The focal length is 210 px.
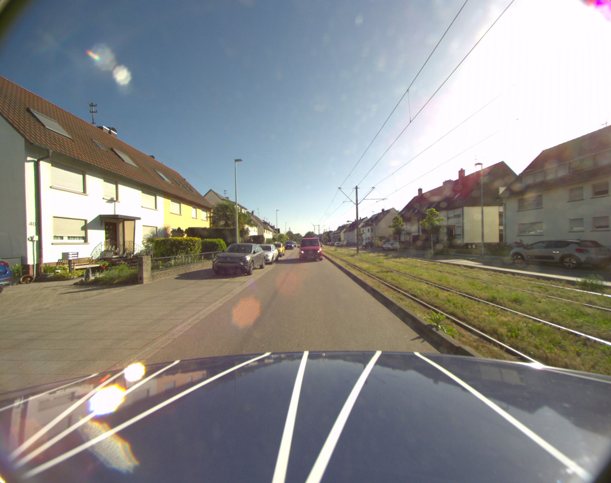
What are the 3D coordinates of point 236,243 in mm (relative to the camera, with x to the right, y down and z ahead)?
(-6099, -76, 18588)

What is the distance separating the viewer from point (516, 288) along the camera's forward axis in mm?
7116

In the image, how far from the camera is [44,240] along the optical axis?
32.7 feet

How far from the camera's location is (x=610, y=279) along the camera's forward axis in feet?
29.0

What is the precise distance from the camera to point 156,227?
17.3 m

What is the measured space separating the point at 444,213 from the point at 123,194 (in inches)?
1602

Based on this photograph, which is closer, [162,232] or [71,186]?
[71,186]

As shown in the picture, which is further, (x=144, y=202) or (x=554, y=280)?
(x=144, y=202)

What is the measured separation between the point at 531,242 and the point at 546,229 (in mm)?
1885

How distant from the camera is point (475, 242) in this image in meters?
30.8

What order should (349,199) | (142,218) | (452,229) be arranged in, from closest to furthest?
(142,218)
(349,199)
(452,229)

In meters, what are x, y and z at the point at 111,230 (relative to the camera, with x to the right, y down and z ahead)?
(-13.48, -0.93, 14.82)

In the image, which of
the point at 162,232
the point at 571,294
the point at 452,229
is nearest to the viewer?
the point at 571,294

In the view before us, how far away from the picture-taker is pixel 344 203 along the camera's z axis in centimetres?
2192

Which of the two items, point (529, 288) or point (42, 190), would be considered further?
point (42, 190)

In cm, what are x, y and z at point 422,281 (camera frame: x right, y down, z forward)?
(462, 148, 855)

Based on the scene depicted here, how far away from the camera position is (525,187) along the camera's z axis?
22394 millimetres

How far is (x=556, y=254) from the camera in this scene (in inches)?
443

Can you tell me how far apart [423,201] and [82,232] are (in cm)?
5133

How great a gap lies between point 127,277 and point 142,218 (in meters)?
9.89

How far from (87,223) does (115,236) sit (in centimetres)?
197

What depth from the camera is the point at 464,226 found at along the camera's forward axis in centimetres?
3077

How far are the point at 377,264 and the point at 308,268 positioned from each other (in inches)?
192
